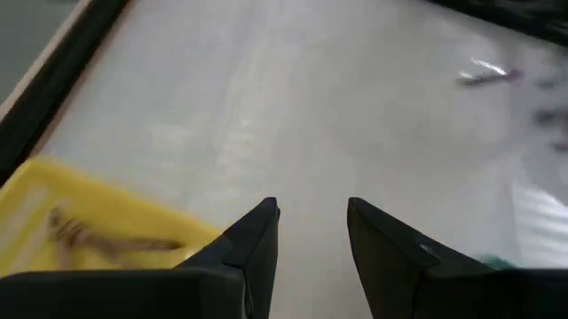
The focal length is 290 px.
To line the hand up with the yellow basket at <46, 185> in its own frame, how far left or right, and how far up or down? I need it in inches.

left by 7.4 and down by 1.3

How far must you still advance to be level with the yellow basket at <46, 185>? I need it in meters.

0.094

